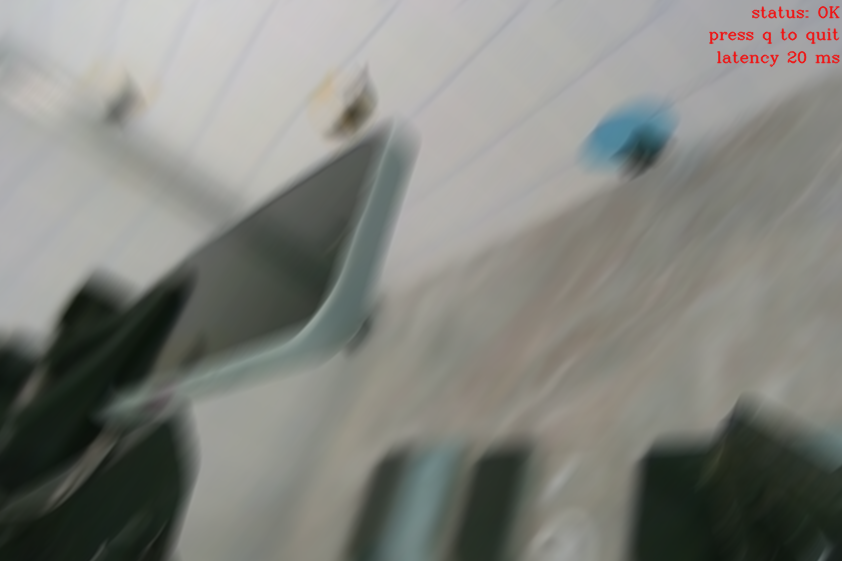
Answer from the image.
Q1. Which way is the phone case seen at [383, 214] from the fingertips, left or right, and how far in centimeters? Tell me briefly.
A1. About 1.8 centimeters left.

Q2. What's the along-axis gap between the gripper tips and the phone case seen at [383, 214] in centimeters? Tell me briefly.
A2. 7.1 centimeters from the fingertips.

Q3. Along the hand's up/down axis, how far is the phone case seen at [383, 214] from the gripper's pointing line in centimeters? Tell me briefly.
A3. The phone case seen at [383, 214] is 0.6 centimeters up.

